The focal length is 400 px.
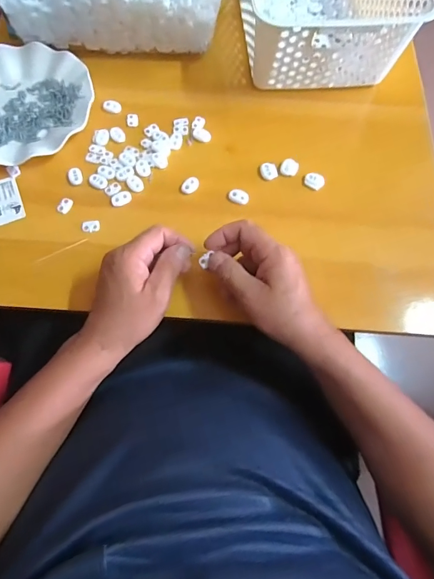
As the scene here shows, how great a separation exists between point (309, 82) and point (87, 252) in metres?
0.350

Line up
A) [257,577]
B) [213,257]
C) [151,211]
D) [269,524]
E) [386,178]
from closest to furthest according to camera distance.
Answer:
[257,577] → [269,524] → [213,257] → [151,211] → [386,178]

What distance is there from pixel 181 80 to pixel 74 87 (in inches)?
5.46

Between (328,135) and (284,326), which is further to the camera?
(328,135)

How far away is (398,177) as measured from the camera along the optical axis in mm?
520

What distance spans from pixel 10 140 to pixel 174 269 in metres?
0.277

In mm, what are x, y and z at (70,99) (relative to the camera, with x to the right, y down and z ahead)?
(-184, -240, 474)

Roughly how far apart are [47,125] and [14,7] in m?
0.145

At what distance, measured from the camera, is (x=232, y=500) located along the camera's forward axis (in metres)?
0.279

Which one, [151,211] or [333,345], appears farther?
[151,211]

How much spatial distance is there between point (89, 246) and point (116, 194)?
0.068m

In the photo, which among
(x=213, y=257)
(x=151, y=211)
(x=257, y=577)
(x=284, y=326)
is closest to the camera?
(x=257, y=577)

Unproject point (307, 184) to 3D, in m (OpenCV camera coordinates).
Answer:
(0.106, -0.126, 0.471)

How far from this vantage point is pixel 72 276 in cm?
42.8

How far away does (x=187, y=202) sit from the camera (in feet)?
1.504

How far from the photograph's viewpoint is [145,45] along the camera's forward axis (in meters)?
0.499

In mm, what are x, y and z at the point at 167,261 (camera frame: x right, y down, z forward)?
(-47, -28, 373)

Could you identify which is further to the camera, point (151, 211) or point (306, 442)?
point (151, 211)

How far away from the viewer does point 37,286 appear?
41.8 centimetres

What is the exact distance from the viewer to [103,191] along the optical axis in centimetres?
45.3

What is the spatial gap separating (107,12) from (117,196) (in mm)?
228

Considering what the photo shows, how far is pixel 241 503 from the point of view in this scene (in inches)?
10.95

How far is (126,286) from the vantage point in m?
0.342
